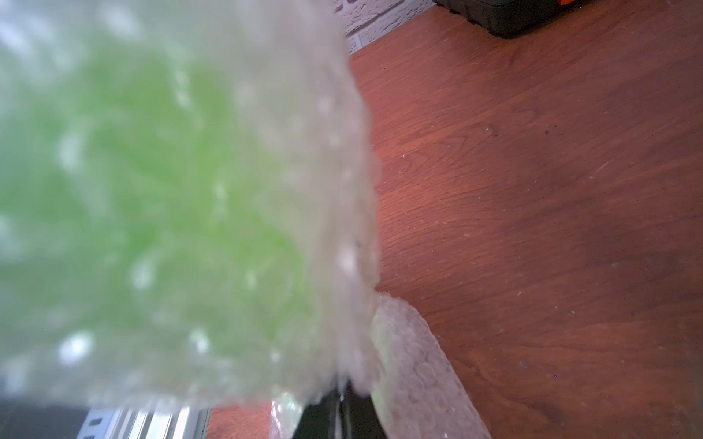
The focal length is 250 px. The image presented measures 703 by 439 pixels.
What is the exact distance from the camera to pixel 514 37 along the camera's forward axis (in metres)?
0.249

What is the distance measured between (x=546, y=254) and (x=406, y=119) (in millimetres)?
173

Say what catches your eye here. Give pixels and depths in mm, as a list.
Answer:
- black case (509,15): 248 mm

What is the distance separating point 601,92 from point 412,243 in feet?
0.539

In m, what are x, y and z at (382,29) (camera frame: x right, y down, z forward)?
(0.082, -0.351, 0.492)

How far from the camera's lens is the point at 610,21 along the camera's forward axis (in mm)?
204

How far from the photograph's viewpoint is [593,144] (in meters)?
0.154

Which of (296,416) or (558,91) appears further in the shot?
(558,91)

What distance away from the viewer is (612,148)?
0.148m

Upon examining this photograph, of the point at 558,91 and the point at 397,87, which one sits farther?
the point at 397,87

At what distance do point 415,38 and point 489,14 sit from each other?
112 mm

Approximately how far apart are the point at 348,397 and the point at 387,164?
19.2cm

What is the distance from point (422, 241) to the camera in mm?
171

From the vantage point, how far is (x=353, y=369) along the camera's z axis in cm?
7.9

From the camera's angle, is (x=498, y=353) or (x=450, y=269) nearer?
(x=498, y=353)

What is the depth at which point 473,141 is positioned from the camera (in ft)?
0.655

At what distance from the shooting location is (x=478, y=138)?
0.651 ft

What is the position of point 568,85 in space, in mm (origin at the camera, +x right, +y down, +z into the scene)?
(174, -94, 188)
